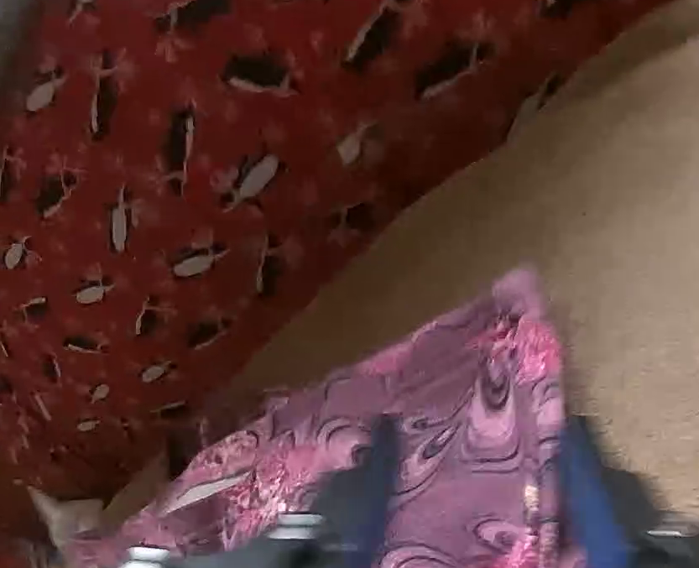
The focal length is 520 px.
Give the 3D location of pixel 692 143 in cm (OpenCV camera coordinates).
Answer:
(11.1, -4.9, 13.9)

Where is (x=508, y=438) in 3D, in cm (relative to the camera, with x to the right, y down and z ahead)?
(4.0, 4.1, 12.6)

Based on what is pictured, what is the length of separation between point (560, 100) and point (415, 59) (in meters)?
0.086

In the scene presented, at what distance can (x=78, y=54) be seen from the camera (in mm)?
272

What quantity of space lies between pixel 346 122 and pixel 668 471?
252mm

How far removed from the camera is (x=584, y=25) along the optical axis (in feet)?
0.787

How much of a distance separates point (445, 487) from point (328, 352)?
0.432 feet

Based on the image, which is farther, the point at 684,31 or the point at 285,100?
the point at 285,100

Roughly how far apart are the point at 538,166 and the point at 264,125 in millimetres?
168

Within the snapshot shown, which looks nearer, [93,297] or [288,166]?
[288,166]

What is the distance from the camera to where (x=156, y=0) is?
0.823ft

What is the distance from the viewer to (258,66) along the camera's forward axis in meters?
0.274

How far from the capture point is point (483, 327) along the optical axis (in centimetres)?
15.9

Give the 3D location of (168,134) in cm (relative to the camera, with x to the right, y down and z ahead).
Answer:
(-11.9, -9.2, 30.4)

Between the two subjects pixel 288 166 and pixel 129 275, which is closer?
pixel 288 166

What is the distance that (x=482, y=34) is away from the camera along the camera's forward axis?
25.2 centimetres

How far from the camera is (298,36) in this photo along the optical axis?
10.31 inches

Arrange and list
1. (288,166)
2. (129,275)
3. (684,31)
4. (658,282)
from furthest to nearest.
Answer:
(129,275) > (288,166) > (684,31) > (658,282)

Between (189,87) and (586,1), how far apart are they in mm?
233

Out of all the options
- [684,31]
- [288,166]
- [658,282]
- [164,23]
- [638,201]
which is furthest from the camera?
[288,166]

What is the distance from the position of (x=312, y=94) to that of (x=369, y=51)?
41mm

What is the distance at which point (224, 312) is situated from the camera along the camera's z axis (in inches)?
15.65

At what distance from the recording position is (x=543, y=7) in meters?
0.238
